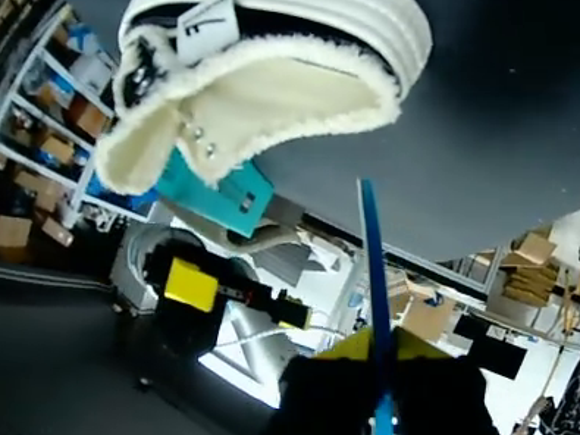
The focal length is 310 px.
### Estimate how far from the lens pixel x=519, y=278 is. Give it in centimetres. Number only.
228.2

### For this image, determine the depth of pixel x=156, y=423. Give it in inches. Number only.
107.8

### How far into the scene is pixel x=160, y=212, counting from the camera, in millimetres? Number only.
4070

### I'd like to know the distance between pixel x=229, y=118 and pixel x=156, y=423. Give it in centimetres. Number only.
385.6

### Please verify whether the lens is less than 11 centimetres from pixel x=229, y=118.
No.

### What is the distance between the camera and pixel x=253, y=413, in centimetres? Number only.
297.4

